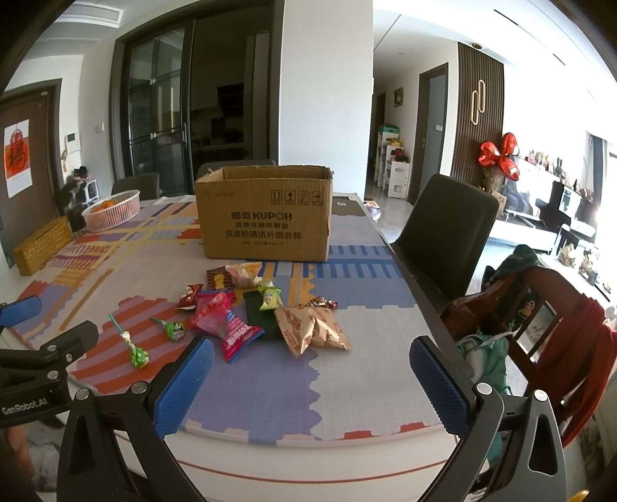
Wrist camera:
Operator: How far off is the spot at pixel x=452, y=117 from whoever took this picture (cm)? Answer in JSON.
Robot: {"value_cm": 188.2}
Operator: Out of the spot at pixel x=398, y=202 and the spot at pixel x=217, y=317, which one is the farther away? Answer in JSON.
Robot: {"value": "spot at pixel x=398, y=202"}
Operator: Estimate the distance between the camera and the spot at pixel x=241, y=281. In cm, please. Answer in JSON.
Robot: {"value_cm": 33.4}
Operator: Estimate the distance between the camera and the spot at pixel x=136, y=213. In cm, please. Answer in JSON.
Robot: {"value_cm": 68.2}
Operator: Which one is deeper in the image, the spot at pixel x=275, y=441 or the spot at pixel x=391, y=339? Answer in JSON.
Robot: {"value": "spot at pixel x=391, y=339"}
